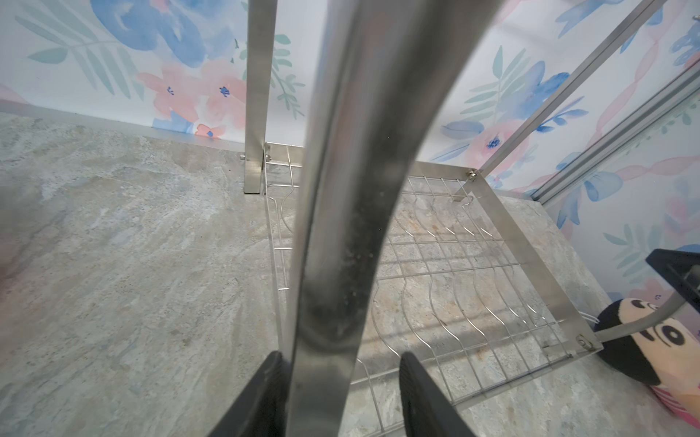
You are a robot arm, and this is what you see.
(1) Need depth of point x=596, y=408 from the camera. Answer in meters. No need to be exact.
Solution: 0.32 meters
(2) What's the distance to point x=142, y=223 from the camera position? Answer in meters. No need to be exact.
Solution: 0.26 meters
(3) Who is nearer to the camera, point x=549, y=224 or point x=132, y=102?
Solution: point x=132, y=102
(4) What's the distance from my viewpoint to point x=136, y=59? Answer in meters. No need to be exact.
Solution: 0.29 meters
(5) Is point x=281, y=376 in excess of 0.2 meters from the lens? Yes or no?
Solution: no
